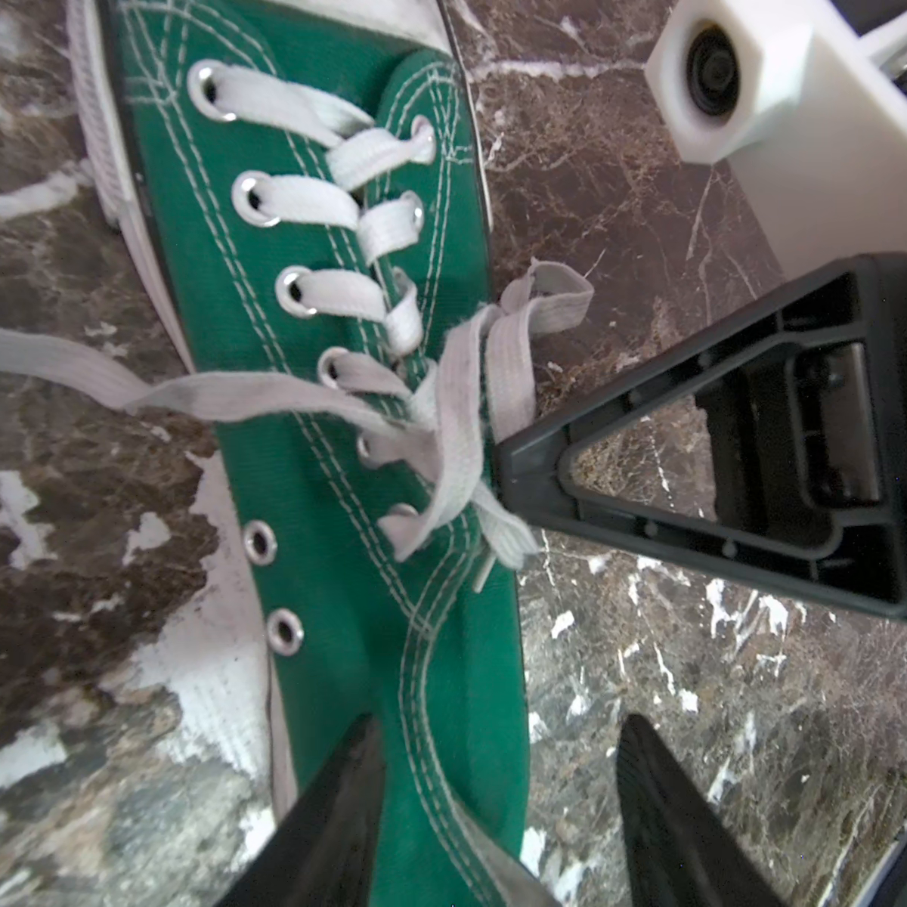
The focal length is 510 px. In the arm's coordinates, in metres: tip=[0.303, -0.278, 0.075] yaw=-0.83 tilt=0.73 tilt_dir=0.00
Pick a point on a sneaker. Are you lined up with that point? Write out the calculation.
Sneaker: at (282, 134)
Going straight down, the gripper lands at: (432, 697)
Error right in the image ≈ -0.035 m
Error up in the image ≈ 0.110 m
Image right, in the arm's axes = (cos(yaw), sin(yaw)) = (cos(-0.83), sin(-0.83)) = (0.675, -0.738)
Image up, in the arm's axes = (-sin(yaw), cos(yaw)) = (0.738, 0.675)
Move = error right · image right + error up · image up = -0.035 · (0.675, -0.738) + 0.110 · (0.738, 0.675) = (0.058, 0.100) m
Goal = tip + move = (0.303, -0.278) + (0.058, 0.100) = (0.361, -0.178) m
Distance to move = √(0.058² + 0.100²) = 0.116 m
Lined up (within 0.02 m)? 0.116 ≥ 0.02, so no
